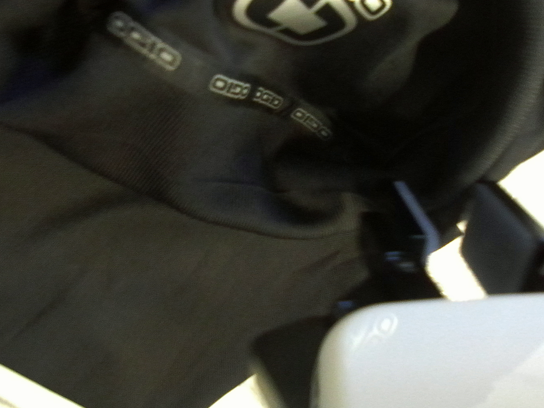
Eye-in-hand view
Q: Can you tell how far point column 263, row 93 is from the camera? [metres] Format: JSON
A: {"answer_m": 0.18}
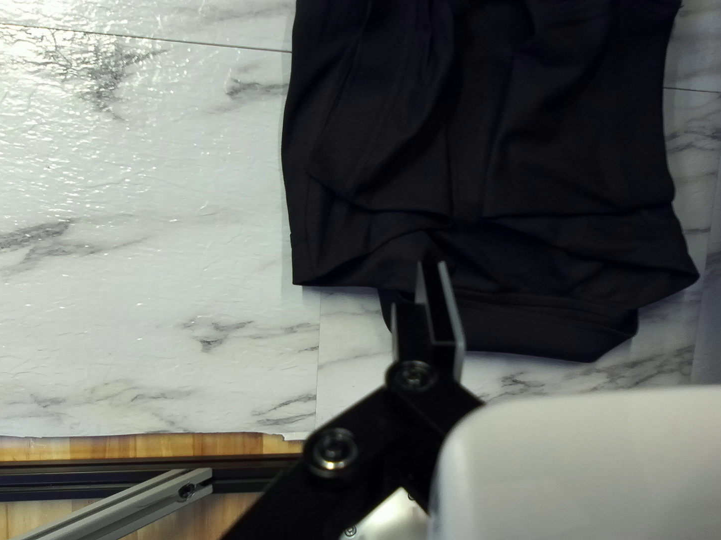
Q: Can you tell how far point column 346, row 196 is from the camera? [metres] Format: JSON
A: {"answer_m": 0.36}
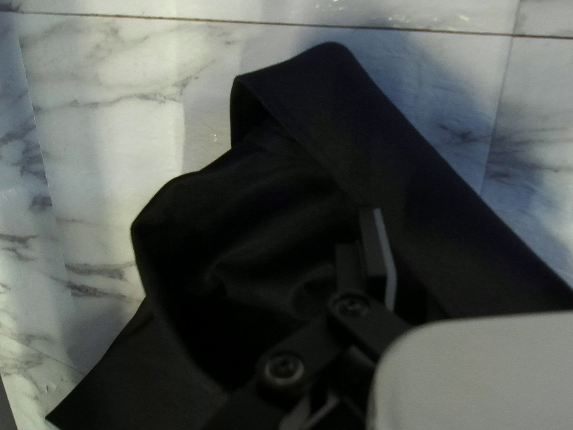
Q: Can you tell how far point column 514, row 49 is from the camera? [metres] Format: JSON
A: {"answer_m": 0.16}
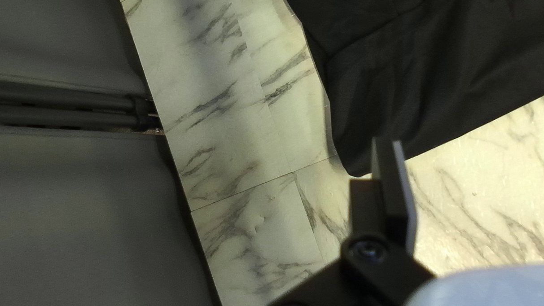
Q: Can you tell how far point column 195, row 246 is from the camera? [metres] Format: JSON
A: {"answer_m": 0.67}
